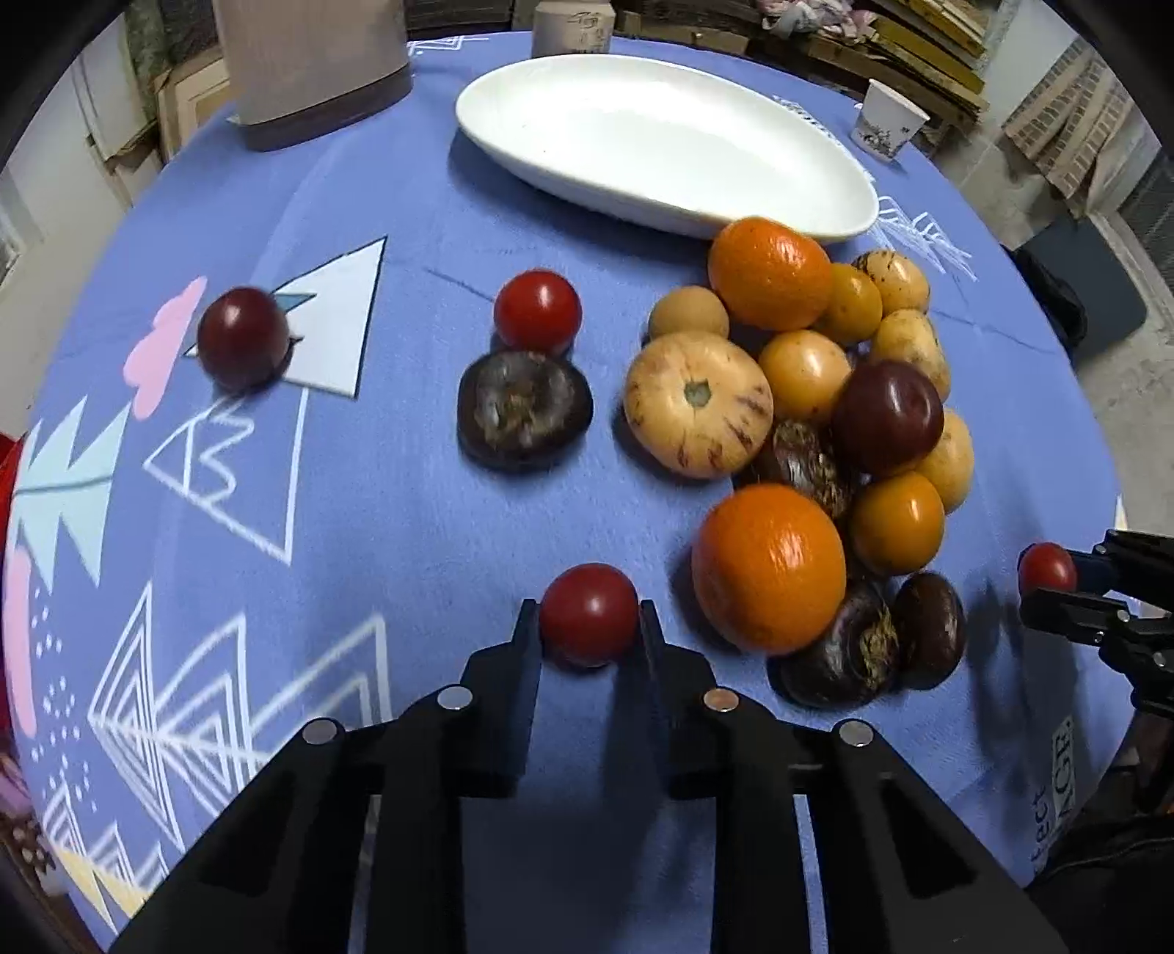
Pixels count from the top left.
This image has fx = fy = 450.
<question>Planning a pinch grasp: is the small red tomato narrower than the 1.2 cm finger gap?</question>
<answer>no</answer>
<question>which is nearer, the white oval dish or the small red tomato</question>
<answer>the small red tomato</answer>
